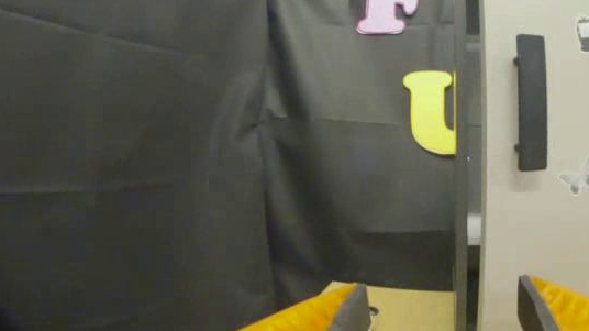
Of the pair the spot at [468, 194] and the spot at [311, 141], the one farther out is the spot at [311, 141].
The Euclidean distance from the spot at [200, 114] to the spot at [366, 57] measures 23.2 inches.
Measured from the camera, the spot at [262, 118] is 47.7 inches away.
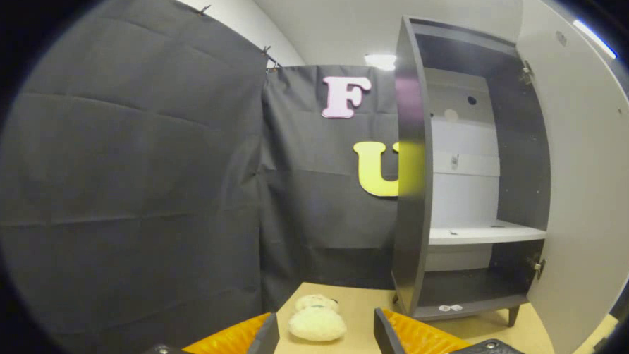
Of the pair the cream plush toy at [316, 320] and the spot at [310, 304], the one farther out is the spot at [310, 304].
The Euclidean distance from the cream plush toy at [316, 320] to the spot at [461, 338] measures 16.2 inches.
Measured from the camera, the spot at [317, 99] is 48.4 inches away.
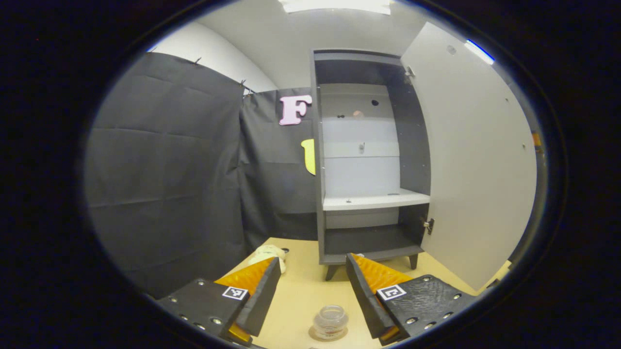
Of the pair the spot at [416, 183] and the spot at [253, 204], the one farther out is the spot at [253, 204].
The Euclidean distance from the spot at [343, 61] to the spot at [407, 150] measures 18.8 inches.
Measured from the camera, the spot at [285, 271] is 18.9 inches away.
